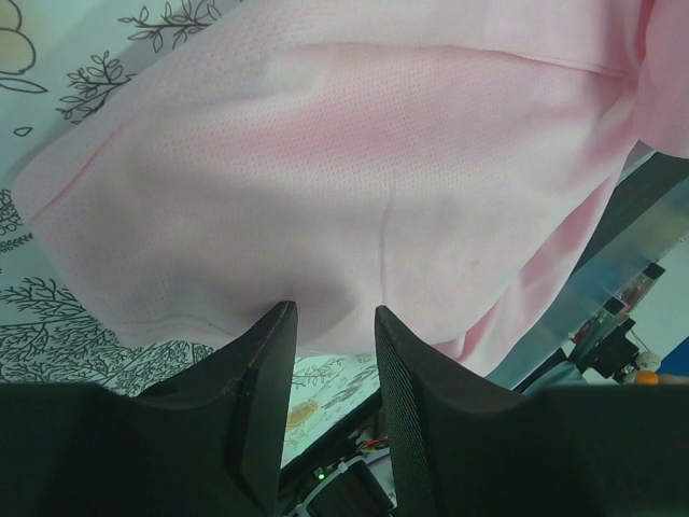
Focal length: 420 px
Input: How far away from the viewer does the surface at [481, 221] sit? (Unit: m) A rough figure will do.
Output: 0.16m
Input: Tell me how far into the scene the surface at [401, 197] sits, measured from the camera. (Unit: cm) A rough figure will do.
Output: 14cm
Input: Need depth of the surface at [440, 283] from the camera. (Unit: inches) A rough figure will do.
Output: 7in
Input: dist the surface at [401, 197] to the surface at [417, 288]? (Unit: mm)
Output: 45mm
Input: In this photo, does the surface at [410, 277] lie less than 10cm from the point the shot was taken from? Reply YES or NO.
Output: NO
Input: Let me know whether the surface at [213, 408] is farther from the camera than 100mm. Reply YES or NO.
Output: NO
